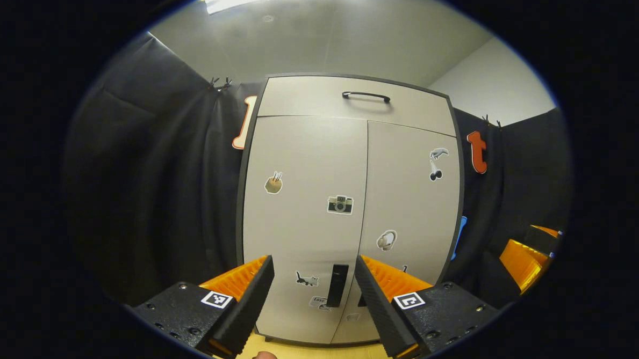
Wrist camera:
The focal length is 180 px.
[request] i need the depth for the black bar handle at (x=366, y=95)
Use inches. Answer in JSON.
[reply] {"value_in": 13.4}
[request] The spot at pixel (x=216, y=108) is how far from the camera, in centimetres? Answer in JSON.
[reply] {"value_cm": 70.8}
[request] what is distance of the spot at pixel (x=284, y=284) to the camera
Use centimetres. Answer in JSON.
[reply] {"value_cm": 30.5}
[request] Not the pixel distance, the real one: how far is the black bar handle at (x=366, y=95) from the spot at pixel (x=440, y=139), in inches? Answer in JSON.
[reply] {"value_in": 8.2}
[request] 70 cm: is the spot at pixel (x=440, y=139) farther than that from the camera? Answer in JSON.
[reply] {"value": false}
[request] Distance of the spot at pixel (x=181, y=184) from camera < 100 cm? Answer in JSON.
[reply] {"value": true}
